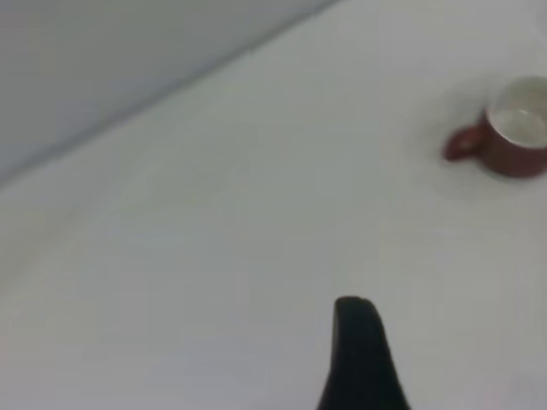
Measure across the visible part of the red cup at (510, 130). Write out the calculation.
Real size ≈ 8.9 cm
Opposite edges: (489, 106), (546, 170)
Size in pixels = sqrt((546 - 489)^2 + (170 - 106)^2) = 86 px
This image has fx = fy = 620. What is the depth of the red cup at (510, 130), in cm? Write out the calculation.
Distance from the camera = focal length * real size / size in pixels = 620 * 8.9 / 86 = 64.2 cm
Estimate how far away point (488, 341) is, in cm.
62.0
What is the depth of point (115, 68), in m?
0.734
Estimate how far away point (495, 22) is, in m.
0.737
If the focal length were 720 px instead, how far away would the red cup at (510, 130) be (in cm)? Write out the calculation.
Distance from the camera = focal length * real size / size in pixels = 720 * 8.9 / 86 = 74.5 cm
